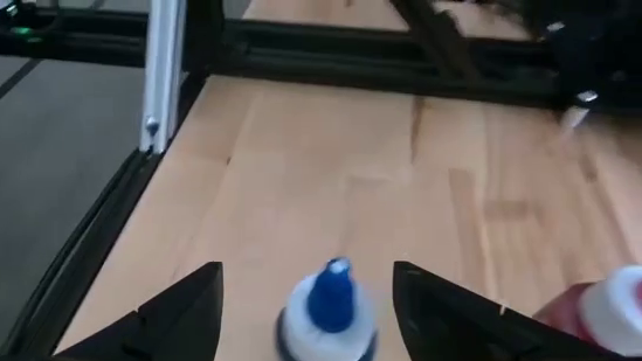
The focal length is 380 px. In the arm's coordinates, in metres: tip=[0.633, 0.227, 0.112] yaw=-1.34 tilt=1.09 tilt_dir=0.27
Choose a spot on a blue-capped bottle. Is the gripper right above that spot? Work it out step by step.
Blue-capped bottle: at (325, 328)
Going straight down, the gripper lands at: (312, 278)
Gap right in the picture ≈ 0.003 m
Gap up in the picture ≈ -0.014 m
Picture right, in the arm's axes = (cos(yaw), sin(yaw)) = (cos(-1.34), sin(-1.34)) = (0.229, -0.973)
Picture up, in the arm's axes = (-sin(yaw), cos(yaw)) = (0.973, 0.229)
Move = gap right · picture right + gap up · picture up = 0.003 · (0.229, -0.973) + (-0.014) · (0.973, 0.229) = (-0.013, -0.006) m
Goal = tip + move = (0.633, 0.227) + (-0.013, -0.006) = (0.620, 0.221) m
Distance to move = √((-0.013)² + (-0.006)²) = 0.014 m
Lined up (within 0.02 m)? 0.014 < 0.02, so yes
